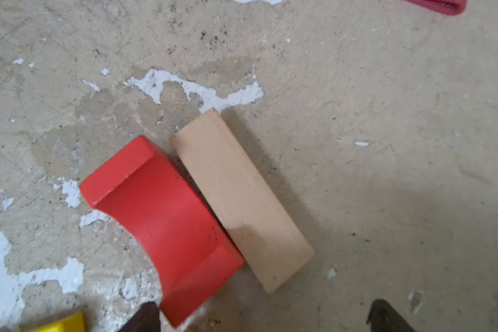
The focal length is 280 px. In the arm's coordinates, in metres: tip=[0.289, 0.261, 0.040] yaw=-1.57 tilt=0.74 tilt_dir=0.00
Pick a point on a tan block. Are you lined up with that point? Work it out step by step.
Tan block: pixel (240, 200)
Where the gripper would land if lowered vertically: (260, 301)
Gap right in the image: about -0.008 m
Gap up in the image: about 0.040 m
Image right, in the arm's axes = (cos(yaw), sin(yaw)) = (cos(-1.57), sin(-1.57)) = (0.001, -1.000)
Image up, in the arm's axes = (-sin(yaw), cos(yaw)) = (1.000, 0.001)
Move = gap right * image right + gap up * image up = -0.008 * (0.001, -1.000) + 0.040 * (1.000, 0.001) = (0.040, 0.008) m
Goal = tip + move = (0.289, 0.261) + (0.040, 0.008) = (0.329, 0.269) m
Length of the move = sqrt(0.040^2 + 0.008^2) = 0.041 m
Lined up (within 0.02 m)? 0.041 >= 0.02, so no
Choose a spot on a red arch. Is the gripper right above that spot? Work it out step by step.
Red arch: pixel (163, 226)
Where the gripper would land if lowered vertically: (260, 301)
Gap right in the image: about -0.040 m
Gap up in the image: about 0.030 m
Image right, in the arm's axes = (cos(yaw), sin(yaw)) = (cos(-1.57), sin(-1.57)) = (0.001, -1.000)
Image up, in the arm's axes = (-sin(yaw), cos(yaw)) = (1.000, 0.001)
Move = gap right * image right + gap up * image up = -0.040 * (0.001, -1.000) + 0.030 * (1.000, 0.001) = (0.030, 0.040) m
Goal = tip + move = (0.289, 0.261) + (0.030, 0.040) = (0.319, 0.301) m
Length of the move = sqrt(0.030^2 + 0.040^2) = 0.050 m
Lined up (within 0.02 m)? 0.050 >= 0.02, so no
